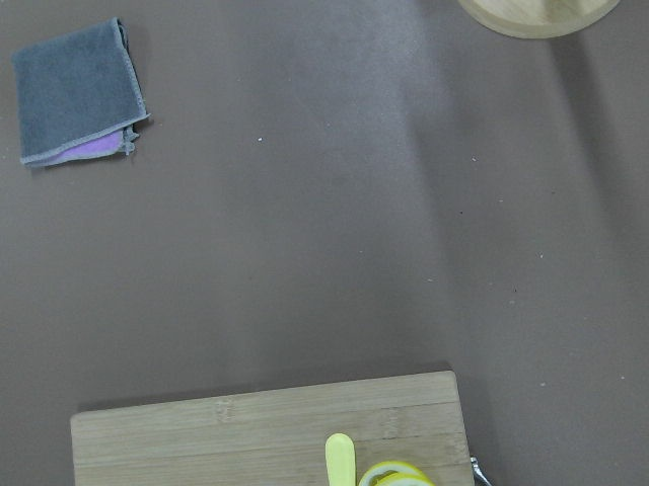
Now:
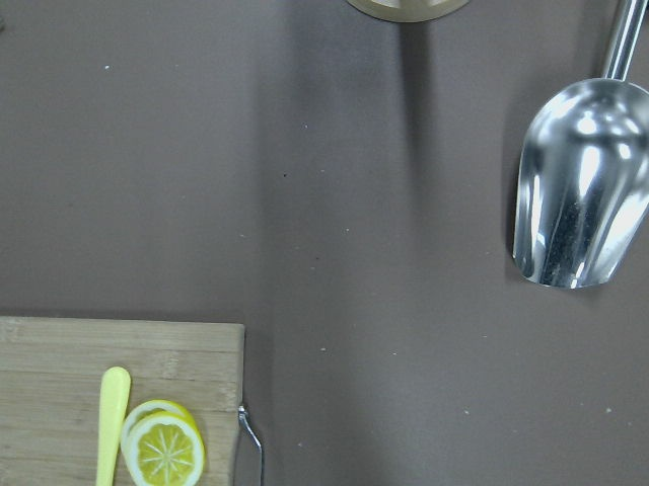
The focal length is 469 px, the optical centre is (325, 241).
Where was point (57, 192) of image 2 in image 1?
[235, 268]
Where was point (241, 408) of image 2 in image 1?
[472, 458]
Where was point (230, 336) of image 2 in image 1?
[446, 385]
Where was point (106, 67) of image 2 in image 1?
[259, 139]
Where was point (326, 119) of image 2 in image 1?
[493, 149]
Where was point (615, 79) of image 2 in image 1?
out of view
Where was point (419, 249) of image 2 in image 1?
[624, 264]
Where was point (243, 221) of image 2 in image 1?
[429, 265]
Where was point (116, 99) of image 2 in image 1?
[276, 169]
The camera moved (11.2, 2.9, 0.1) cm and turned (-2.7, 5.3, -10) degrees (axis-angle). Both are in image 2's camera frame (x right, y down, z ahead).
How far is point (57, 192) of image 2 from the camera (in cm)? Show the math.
Match in image 1: (235, 268)
Lens distortion: small
Without the rotation = (235, 268) rotated by (2.7, -5.3, 10) degrees = (188, 226)
Disparity in x = 188 - 57 = 131 px
Pixels from centre = 188 - 325 = -137 px
Depth = (focal length * move right - pixels from centre * move ahead) / disparity = (469 * 11.2 - (-137) * 0.1) / 131 = (5252.8 - (-13.7)) / 131 = 5266.5 / 131 = 40.2 cm
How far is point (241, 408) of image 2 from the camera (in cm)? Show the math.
Match in image 1: (472, 458)
Lens distortion: small
Without the rotation = (472, 458) rotated by (2.7, -5.3, 10) degrees = (387, 445)
Disparity in x = 387 - 241 = 146 px
Pixels from centre = 387 - 325 = 62 px
Depth = (focal length * move right - pixels from centre * move ahead) / disparity = (469 * 11.2 - 62 * 0.1) / 146 = (5252.8 - 6.2) / 146 = 5246.6 / 146 = 35.9 cm
